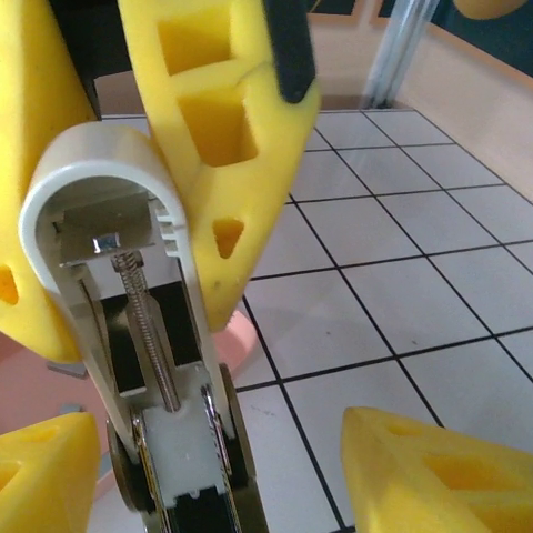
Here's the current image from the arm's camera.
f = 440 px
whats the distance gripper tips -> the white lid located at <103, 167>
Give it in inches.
It measures 2.5 in.
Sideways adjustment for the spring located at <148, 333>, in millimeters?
11 mm to the left, roughly.
